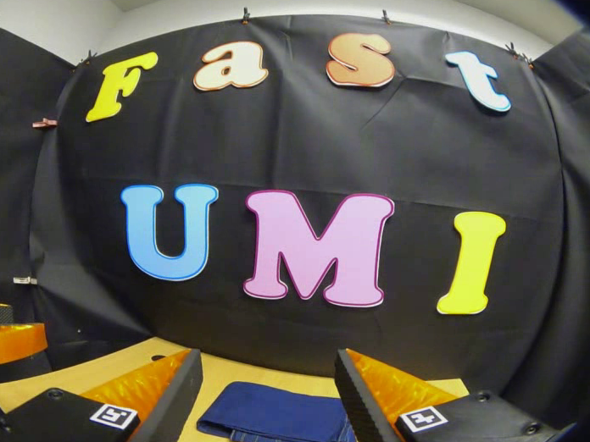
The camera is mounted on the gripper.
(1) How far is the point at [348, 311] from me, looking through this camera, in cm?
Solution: 63.4
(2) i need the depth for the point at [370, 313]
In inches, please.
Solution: 24.7
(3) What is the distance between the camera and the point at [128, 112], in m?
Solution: 0.754
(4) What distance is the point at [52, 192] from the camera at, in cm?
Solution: 76.4
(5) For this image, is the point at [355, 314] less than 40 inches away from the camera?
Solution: yes
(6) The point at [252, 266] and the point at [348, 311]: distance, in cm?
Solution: 27.7
